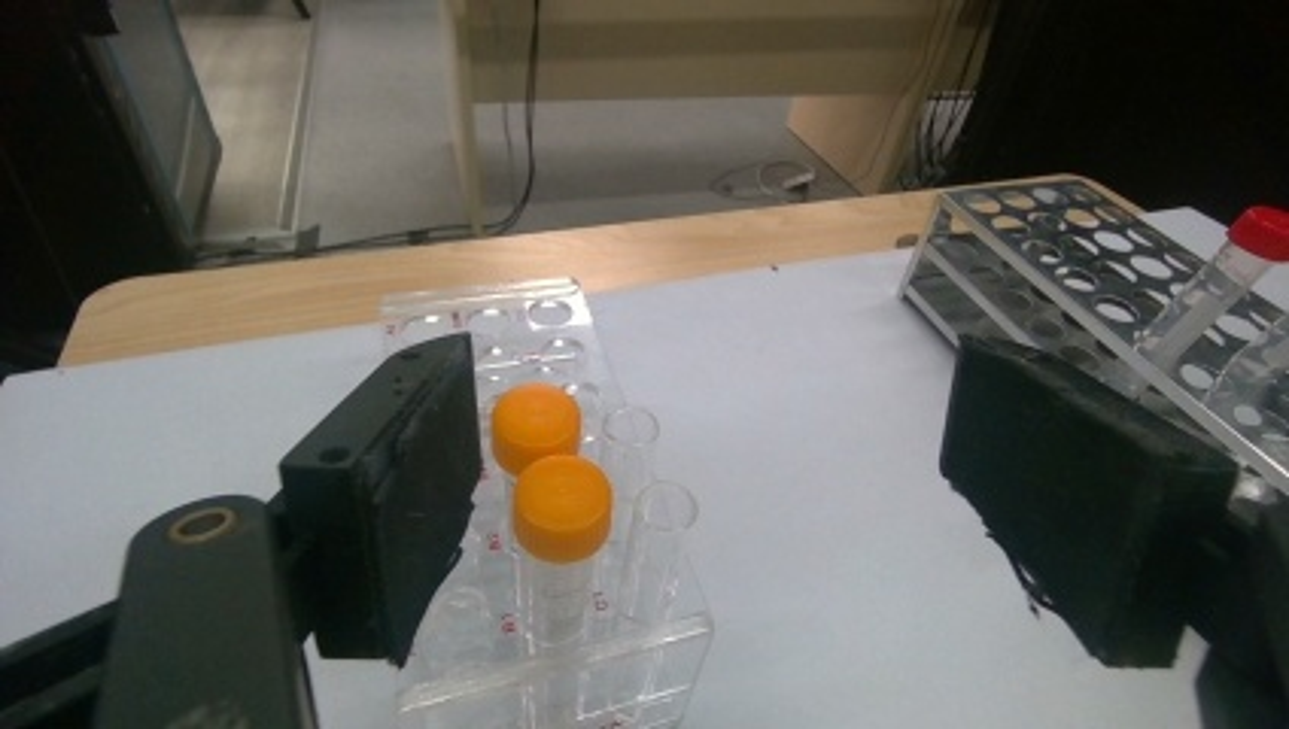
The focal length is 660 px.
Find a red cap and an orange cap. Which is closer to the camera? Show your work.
Red cap: at (1260, 232), depth ≈ 23.3 cm
Orange cap: at (560, 487), depth ≈ 13.8 cm
Depths: 13.8 < 23.3
Answer: orange cap
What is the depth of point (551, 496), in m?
0.136
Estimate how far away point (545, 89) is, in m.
1.430
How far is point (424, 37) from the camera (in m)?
2.724
